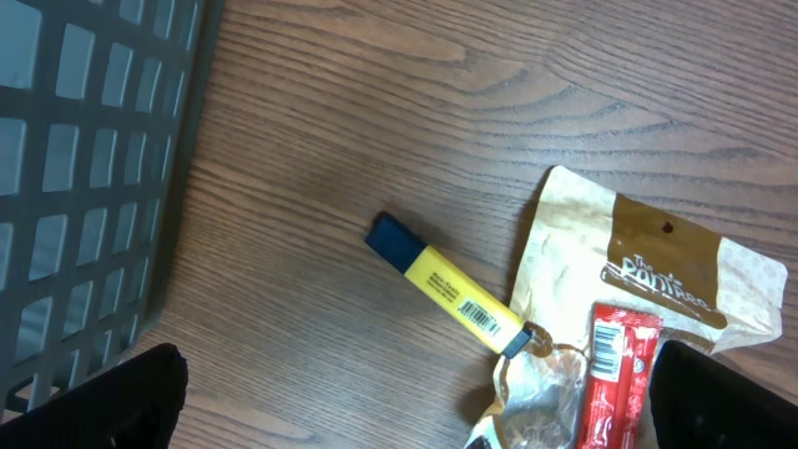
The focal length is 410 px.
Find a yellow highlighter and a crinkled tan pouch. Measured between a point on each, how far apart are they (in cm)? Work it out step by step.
Yellow highlighter: pixel (486, 317), depth ≈ 24.8 cm
Crinkled tan pouch: pixel (614, 253), depth ≈ 23.0 cm
Gap in the image plane ≈ 8.0 cm
Depth gap = 24.8 - 23.0 = 1.8 cm
Total distance = √(gap in the image plane² + depth gap²) = √(8.0² + 1.8²) = 8.2 cm
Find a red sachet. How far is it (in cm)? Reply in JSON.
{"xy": [625, 328], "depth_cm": 23.0}
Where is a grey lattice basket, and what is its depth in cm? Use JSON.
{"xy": [97, 67], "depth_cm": 15.6}
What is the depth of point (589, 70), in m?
0.245
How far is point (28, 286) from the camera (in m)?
0.152
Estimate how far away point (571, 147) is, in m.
0.251
